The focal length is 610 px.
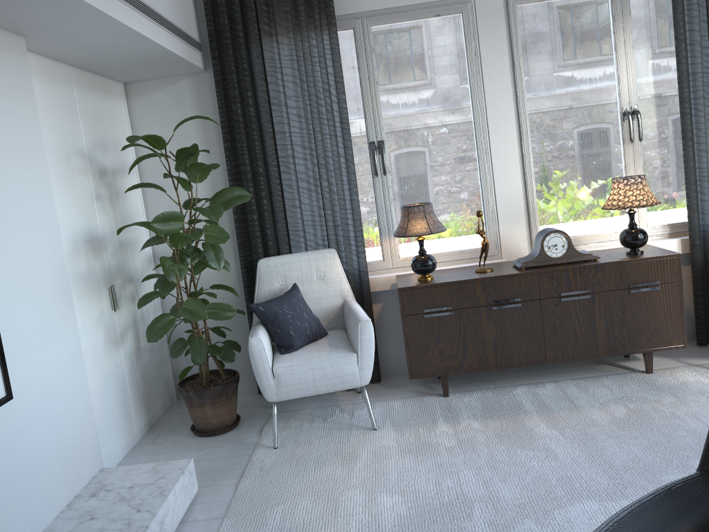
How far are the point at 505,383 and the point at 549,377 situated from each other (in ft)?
0.77

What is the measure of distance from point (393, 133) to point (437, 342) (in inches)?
47.8

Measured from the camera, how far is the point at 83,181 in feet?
9.49

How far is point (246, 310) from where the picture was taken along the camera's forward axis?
3.54 m

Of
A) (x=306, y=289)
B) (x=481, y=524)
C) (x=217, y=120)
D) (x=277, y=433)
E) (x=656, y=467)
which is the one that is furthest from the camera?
(x=217, y=120)

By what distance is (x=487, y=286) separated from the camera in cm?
307

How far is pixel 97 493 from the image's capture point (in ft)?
7.54

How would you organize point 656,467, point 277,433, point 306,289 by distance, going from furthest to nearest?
point 306,289 > point 277,433 > point 656,467

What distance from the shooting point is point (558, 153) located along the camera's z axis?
3.48 metres

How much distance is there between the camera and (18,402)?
204cm

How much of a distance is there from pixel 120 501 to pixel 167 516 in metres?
0.19

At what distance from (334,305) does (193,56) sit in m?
1.52

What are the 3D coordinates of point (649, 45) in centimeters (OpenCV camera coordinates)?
(163, -109, 340)

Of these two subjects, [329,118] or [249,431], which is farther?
[329,118]

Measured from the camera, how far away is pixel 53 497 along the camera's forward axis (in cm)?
216

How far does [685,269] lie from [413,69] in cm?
193

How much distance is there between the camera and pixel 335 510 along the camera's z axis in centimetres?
224

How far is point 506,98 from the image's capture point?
3.44 metres

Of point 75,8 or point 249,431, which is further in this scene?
point 249,431

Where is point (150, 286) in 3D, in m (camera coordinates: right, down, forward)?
(-1.17, 0.26, 3.53)

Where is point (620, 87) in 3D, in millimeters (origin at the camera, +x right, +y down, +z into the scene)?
(1473, -852, 3403)

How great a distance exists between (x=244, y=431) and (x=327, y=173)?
142 cm
